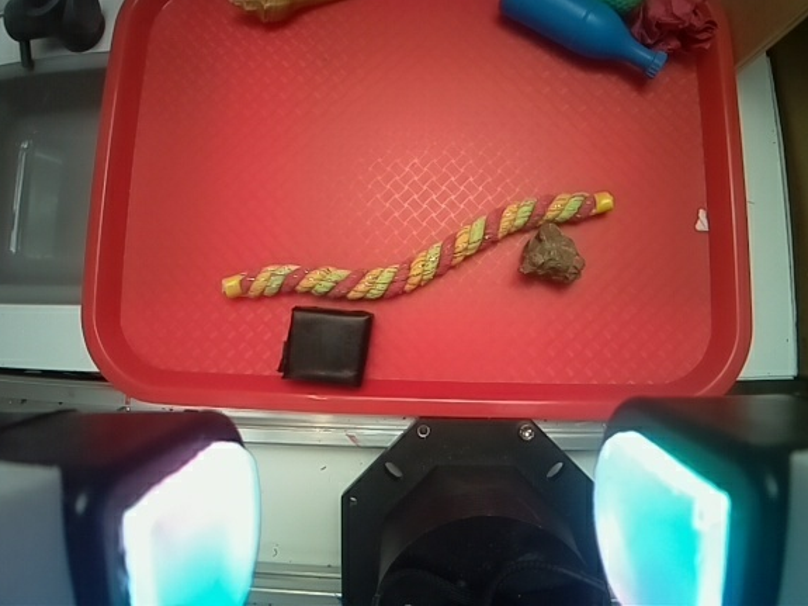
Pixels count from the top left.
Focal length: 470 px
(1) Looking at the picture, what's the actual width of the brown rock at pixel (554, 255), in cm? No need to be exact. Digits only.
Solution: 4
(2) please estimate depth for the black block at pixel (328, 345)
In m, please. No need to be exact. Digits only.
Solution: 0.27
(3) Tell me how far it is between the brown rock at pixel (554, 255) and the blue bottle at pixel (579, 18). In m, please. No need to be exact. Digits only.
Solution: 0.15
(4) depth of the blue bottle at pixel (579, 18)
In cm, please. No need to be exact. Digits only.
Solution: 28
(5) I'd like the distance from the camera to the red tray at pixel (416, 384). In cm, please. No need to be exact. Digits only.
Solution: 29
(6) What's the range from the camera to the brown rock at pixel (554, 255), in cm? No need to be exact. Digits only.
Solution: 27
